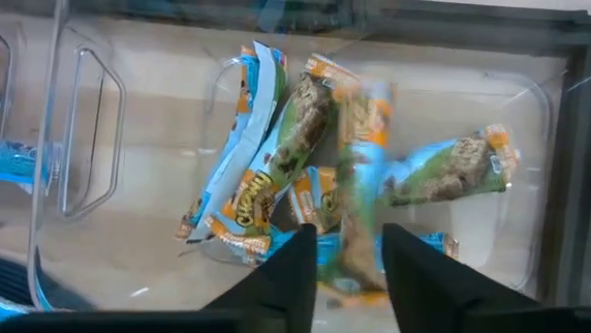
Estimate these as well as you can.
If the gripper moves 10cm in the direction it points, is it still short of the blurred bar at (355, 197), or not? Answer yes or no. no
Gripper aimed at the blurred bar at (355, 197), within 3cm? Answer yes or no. yes
